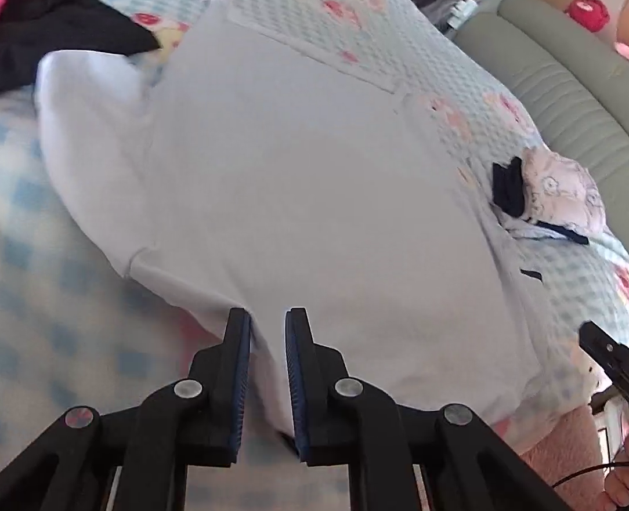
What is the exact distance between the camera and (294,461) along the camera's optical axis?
0.527 ft

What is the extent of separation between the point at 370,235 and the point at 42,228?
0.226 m

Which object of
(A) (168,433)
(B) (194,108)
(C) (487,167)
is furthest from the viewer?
(C) (487,167)

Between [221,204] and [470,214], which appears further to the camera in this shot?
[470,214]

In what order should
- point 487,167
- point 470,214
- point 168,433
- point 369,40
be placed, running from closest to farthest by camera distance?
1. point 168,433
2. point 470,214
3. point 487,167
4. point 369,40

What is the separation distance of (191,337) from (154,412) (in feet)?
0.295

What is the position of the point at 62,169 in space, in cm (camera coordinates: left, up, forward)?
(11.2, 3.8, 12.8)

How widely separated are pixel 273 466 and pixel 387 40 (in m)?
0.928

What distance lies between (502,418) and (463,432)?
25.2 cm

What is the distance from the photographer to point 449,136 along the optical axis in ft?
1.948

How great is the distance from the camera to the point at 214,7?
384 millimetres

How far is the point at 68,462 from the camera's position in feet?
0.162

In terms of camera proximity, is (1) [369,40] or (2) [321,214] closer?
(2) [321,214]

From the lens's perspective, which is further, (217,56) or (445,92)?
(445,92)

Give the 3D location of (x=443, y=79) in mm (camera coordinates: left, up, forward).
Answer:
(-337, 426, 775)

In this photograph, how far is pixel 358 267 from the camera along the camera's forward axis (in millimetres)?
253

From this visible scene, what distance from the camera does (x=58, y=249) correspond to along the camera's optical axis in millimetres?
130

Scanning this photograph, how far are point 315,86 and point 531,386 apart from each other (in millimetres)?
400

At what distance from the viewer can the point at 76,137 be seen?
0.449ft

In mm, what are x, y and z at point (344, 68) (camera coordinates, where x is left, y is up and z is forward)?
(-52, 271, 472)

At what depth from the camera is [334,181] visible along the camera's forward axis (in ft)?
0.968

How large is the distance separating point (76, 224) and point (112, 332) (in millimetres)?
53

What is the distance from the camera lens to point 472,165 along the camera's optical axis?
56.8 cm
